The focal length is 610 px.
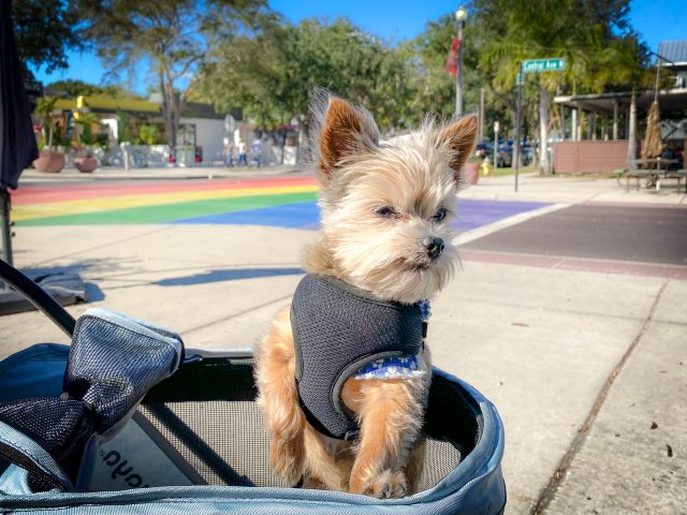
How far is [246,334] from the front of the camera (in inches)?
180

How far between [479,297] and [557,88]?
28.2m

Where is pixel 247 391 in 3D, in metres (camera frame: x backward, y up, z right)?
(-2.24, -0.49, -0.35)

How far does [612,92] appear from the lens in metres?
28.5

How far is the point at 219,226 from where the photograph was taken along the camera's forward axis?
34.1 ft

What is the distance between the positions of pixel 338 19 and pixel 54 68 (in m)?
25.6

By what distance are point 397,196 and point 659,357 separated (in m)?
3.20

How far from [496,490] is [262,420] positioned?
1.11 m

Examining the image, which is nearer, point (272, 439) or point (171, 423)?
point (272, 439)

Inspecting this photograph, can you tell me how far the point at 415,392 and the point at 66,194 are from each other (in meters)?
19.2

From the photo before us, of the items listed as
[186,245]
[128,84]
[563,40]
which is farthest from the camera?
[128,84]

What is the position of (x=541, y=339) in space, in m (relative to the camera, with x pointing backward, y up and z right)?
(-4.64, -0.62, 1.49)

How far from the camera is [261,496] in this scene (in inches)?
44.8

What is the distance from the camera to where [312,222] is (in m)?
11.2

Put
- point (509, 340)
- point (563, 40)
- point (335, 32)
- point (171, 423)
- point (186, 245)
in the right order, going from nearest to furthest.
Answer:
point (171, 423) → point (509, 340) → point (186, 245) → point (563, 40) → point (335, 32)

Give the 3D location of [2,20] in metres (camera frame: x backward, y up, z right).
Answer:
(-4.53, 1.74, -2.51)

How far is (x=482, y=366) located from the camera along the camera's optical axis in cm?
405

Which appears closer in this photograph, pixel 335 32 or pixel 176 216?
pixel 176 216

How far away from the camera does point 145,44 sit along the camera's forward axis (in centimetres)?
3791

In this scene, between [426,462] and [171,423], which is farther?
[171,423]

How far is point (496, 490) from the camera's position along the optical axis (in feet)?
4.35

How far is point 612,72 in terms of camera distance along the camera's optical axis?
26.1 metres

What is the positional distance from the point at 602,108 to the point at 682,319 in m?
30.2
